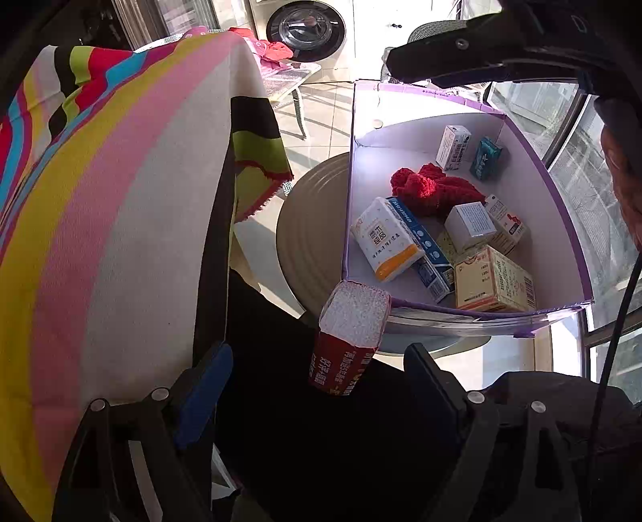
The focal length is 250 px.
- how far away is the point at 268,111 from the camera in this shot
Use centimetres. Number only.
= 20.9
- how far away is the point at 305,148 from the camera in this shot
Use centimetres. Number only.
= 100.9
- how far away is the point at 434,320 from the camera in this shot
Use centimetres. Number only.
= 14.8
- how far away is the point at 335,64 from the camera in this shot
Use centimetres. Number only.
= 115.3
